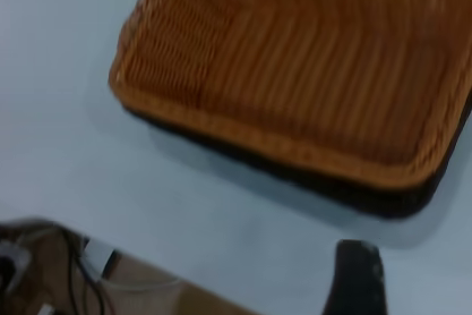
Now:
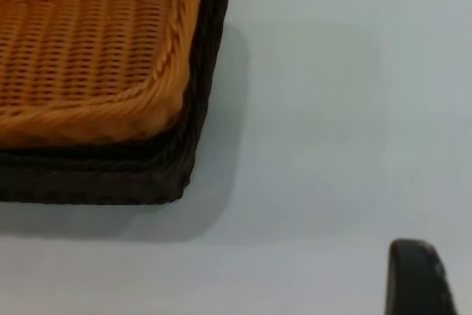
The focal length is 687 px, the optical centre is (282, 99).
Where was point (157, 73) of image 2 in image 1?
[418, 163]
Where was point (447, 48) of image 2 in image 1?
out of view
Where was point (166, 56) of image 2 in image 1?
[429, 151]
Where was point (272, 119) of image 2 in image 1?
out of view
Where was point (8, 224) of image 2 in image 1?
[268, 200]
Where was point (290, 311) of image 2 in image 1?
out of view
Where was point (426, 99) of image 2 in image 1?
out of view
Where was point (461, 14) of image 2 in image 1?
out of view
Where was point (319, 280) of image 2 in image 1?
out of view
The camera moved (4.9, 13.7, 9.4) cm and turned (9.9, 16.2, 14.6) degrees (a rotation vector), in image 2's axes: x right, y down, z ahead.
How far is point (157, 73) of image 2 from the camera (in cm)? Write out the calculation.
Same point in image 1: (418, 163)
Lens distortion: small
Without the rotation = (418, 163) rotated by (-9.9, -16.2, -14.6) degrees = (252, 271)
Shift in y = 271 - 73 = 198 px
Pixels from centre = 271 - 99 = 172 px
Depth = (focal length * move down - pixels from centre * move ahead) / shift = (687 * 13.7 - 172 * 9.4) / 198 = (9411.9 - 1616.8) / 198 = 7795.1 / 198 = 39.4 cm
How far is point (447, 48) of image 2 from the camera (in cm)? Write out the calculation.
Same point in image 1: out of view, so can't triangulate
Estimated depth ~ 58.3 cm
